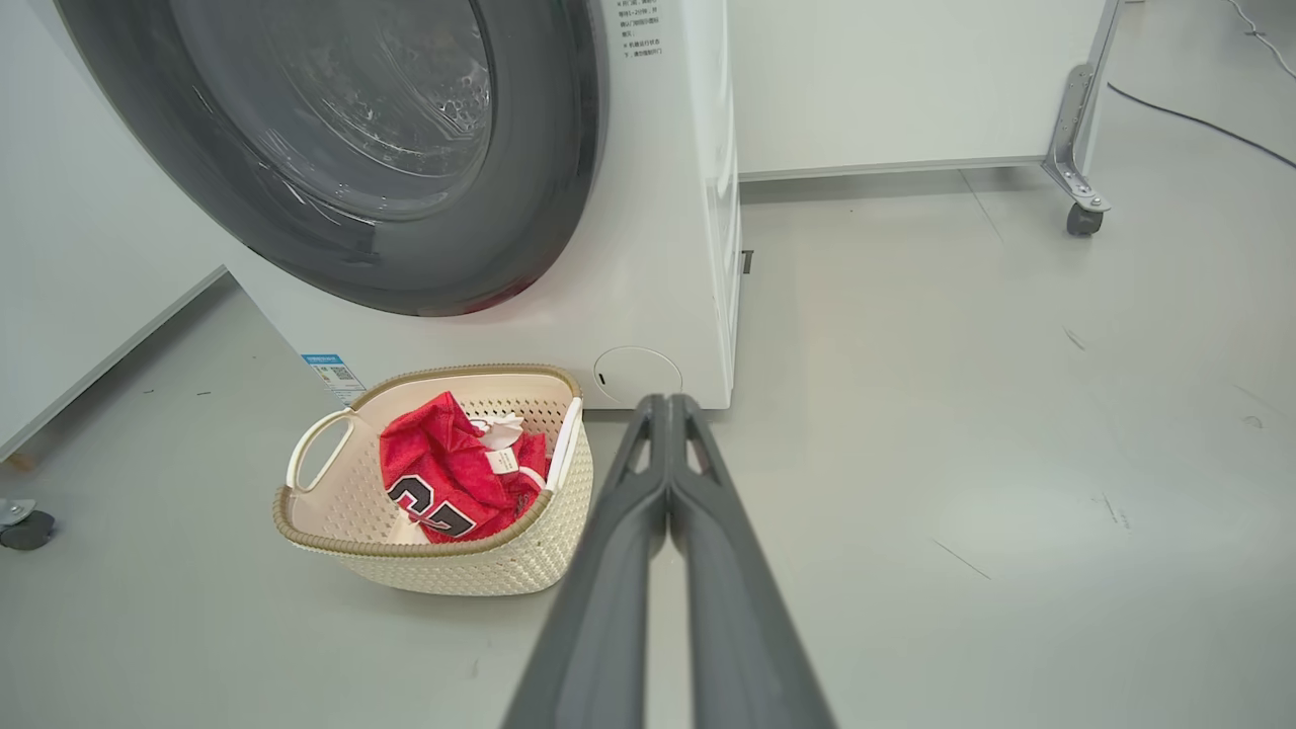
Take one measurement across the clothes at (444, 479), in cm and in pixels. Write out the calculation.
True size ≈ 13.6 cm
Endpoints: (407, 513), (507, 424)
Size in the image = √((507 − 407)² + (513 − 424)²) = 134 px
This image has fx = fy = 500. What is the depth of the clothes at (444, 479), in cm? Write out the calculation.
Depth = focal length × true size / size in the image = 500 × 13.6 / 134 = 50.7 cm
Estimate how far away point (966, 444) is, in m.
0.563
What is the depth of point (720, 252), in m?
0.512
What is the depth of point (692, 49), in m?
0.357
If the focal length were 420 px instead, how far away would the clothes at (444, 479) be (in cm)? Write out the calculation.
Depth = focal length × true size / size in the image = 420 × 13.6 / 134 = 42.6 cm
